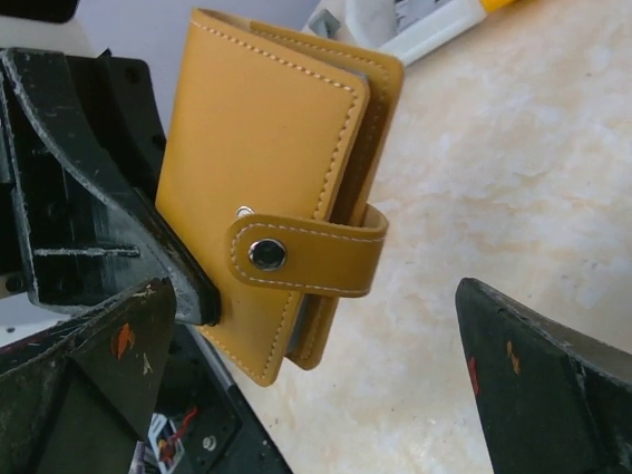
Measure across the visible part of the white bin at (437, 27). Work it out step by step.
Real span ~ 13.8 cm
Edges: (346, 8), (483, 8)
Span in the image = 483 - 346 = 137 px
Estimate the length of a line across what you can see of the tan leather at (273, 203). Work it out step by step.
Real span ~ 10.9 cm
Edges: (243, 370), (304, 35)
Span in the image = sqrt((304 - 243)**2 + (370 - 35)**2) = 341 px
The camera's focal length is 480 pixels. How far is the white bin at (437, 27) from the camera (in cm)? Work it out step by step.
Distance from the camera = focal length * real span / span in the image = 480 * 13.8 / 137 = 48.4 cm
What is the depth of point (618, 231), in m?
0.308
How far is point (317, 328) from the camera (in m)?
0.154
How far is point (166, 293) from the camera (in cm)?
14.4
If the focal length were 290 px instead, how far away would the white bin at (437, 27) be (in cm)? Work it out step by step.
Distance from the camera = focal length * real span / span in the image = 290 * 13.8 / 137 = 29.2 cm
